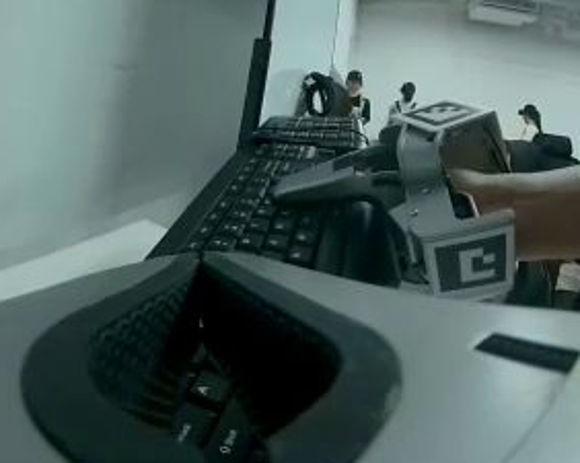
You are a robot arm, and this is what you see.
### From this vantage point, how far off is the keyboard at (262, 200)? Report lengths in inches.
11.0 inches

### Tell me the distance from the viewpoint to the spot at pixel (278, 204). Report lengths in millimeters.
269 millimeters

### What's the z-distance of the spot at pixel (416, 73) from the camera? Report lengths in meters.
4.226 meters

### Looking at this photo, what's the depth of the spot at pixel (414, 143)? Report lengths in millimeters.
213 millimeters

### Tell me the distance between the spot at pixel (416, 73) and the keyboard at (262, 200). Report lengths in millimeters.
4898 millimeters

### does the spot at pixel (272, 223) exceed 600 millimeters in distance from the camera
no

